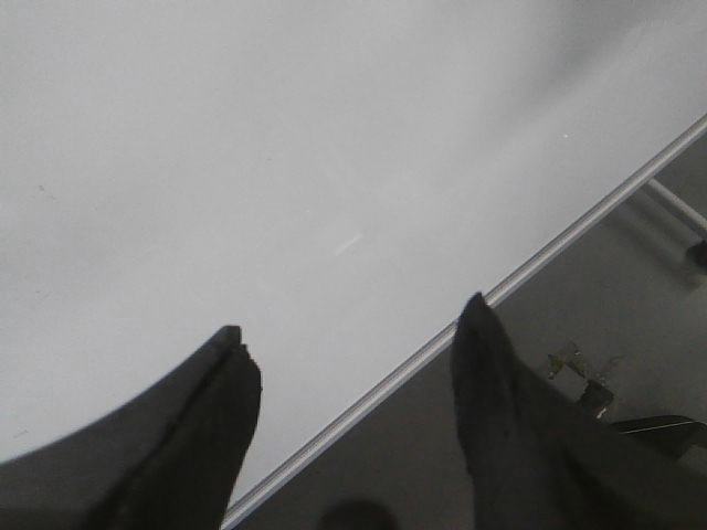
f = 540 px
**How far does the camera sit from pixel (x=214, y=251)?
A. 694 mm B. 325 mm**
B. 325 mm

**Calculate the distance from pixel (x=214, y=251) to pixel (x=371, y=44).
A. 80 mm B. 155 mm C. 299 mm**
B. 155 mm

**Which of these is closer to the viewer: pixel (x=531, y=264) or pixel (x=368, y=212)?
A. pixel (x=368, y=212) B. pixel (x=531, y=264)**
A. pixel (x=368, y=212)

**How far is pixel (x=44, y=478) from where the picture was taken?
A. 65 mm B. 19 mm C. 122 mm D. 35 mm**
A. 65 mm

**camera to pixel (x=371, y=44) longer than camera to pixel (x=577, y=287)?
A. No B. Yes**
A. No

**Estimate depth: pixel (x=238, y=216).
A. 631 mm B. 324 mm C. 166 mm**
B. 324 mm

